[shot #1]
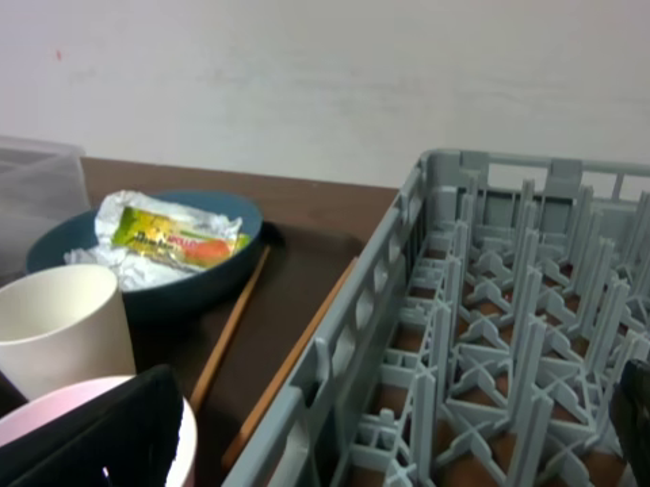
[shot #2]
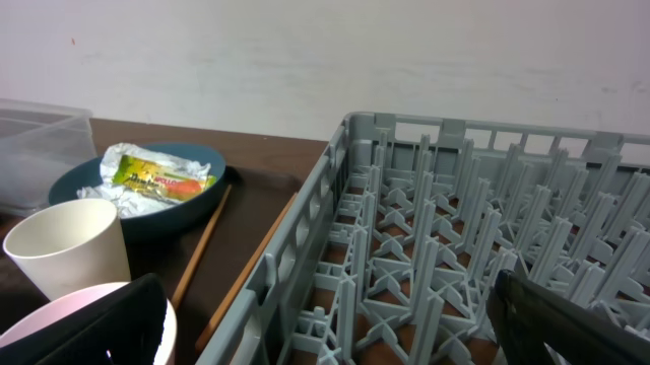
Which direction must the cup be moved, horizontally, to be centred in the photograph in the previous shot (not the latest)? right
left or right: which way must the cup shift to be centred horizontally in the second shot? right
